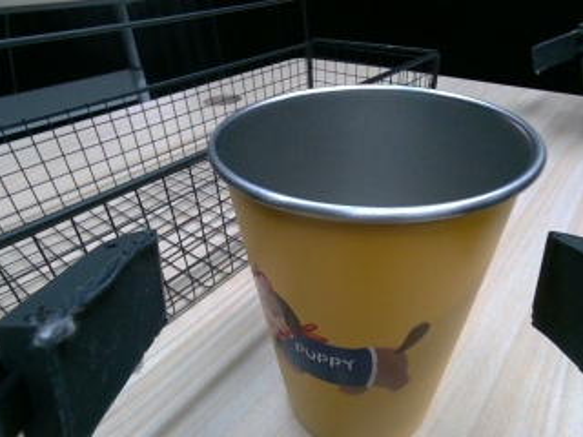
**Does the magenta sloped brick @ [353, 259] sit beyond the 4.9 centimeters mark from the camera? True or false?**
I can't answer that: there isn't a magenta sloped brick in the photo.

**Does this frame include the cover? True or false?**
False

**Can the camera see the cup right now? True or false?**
True

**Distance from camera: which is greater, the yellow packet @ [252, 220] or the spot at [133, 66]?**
I can't tell, because I don't see any yellow packet.

